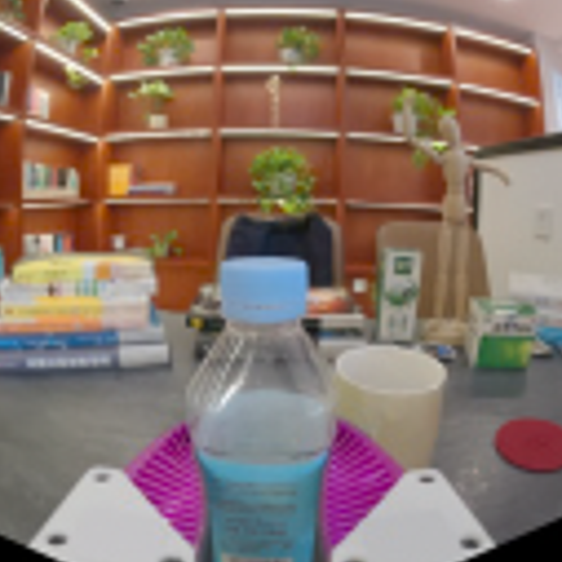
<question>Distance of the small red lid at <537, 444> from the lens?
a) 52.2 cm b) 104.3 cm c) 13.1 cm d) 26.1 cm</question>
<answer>d</answer>
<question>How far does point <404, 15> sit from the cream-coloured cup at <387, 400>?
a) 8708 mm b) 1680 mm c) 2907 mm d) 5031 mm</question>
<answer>c</answer>
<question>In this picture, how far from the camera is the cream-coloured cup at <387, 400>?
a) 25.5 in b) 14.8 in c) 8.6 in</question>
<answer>c</answer>
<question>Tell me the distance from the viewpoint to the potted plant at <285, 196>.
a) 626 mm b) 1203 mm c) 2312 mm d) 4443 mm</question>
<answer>c</answer>
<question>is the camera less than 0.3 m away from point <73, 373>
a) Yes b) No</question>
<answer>b</answer>
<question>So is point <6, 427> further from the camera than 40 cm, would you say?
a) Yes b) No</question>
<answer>b</answer>
